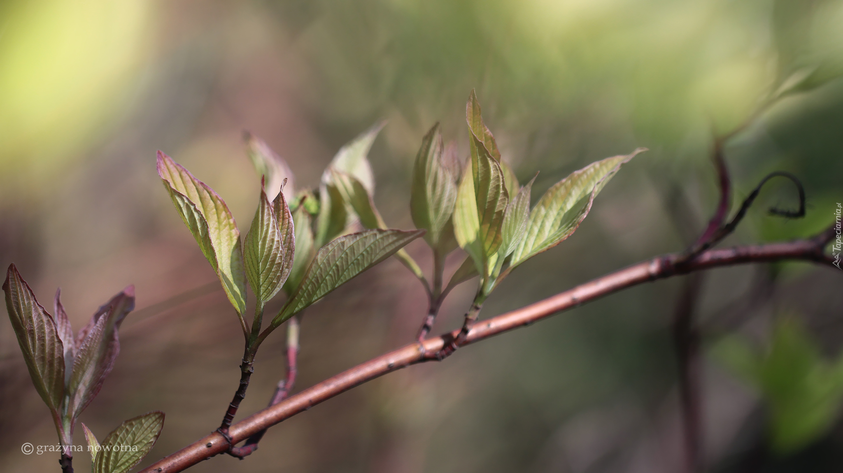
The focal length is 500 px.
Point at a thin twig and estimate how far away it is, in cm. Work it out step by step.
Location: (278, 389)
Edge pixels: (243, 458), (296, 315)
Span in the image = √((296 - 243)² + (458 - 315)²) = 153 px
Real span ≈ 3.8 cm
Depth = focal length · real span / span in the image = 500 · 3.8 / 153 = 12.4 cm
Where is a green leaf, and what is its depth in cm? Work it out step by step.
Location: (208, 227)
Edge pixels: (159, 151), (245, 308)
Span in the image = √((245 - 159)² + (308 - 151)²) = 179 px
Real span ≈ 3.6 cm
Depth = focal length · real span / span in the image = 500 · 3.6 / 179 = 10.1 cm
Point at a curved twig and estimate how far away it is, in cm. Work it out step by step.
Location: (743, 213)
Edge pixels: (685, 256), (801, 184)
Span in the image = √((801 - 685)² + (256 - 184)²) = 137 px
Real span ≈ 3.7 cm
Depth = focal length · real span / span in the image = 500 · 3.7 / 137 = 13.5 cm
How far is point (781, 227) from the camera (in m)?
0.194
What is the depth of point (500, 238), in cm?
10.9
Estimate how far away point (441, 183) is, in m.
0.123
